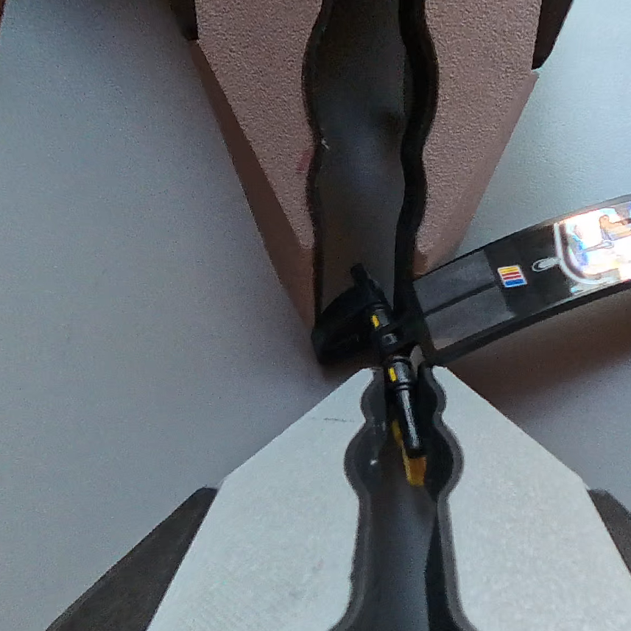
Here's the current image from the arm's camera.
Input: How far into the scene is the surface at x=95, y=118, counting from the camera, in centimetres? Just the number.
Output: 22.5
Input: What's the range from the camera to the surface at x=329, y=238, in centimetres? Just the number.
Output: 17.9
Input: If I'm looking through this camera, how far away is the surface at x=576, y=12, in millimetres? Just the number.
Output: 182
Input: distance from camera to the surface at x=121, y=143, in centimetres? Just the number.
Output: 21.8
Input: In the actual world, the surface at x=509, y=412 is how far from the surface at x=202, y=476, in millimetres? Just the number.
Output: 84
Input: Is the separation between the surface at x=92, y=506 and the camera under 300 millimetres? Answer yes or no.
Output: yes
